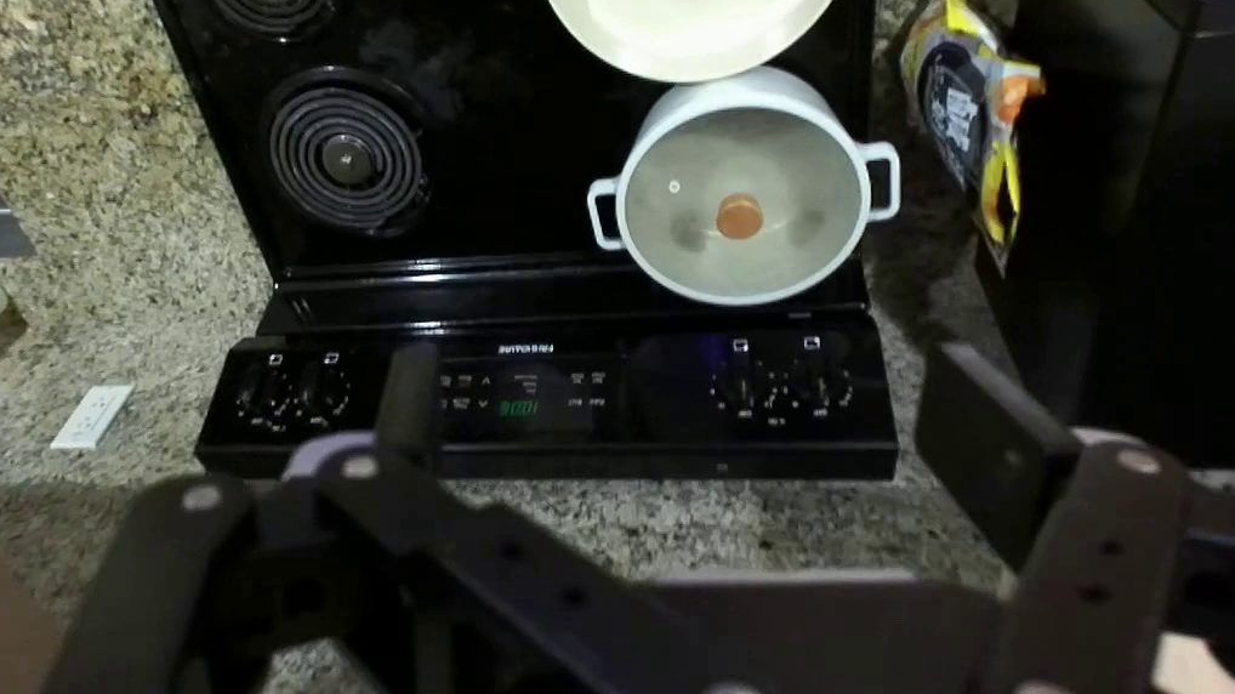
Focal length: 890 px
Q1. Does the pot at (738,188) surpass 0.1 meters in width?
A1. yes

